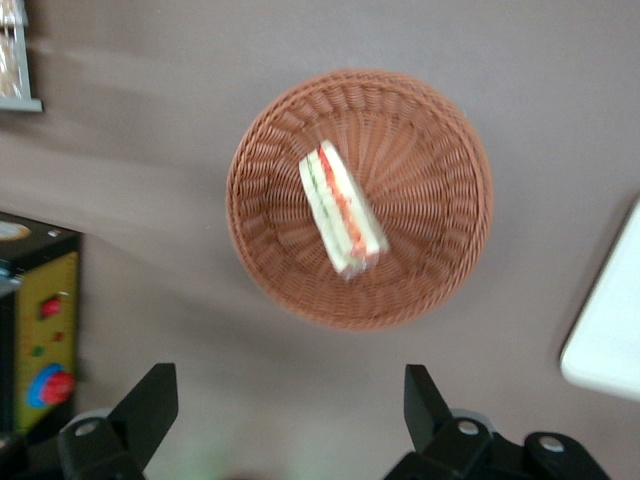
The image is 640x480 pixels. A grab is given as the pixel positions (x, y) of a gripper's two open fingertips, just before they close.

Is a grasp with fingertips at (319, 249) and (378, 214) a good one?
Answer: Yes

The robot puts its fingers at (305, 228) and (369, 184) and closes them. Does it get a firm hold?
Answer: Yes

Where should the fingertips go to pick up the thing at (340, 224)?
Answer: [[320, 245], [379, 217]]

